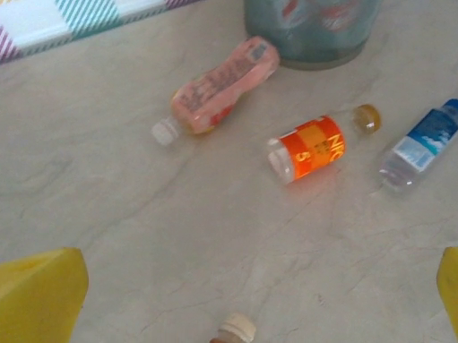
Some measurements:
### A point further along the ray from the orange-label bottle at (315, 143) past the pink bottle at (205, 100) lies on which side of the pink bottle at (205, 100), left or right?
left

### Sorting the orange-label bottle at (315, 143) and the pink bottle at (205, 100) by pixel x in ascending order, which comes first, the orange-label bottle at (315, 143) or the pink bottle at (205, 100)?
the pink bottle

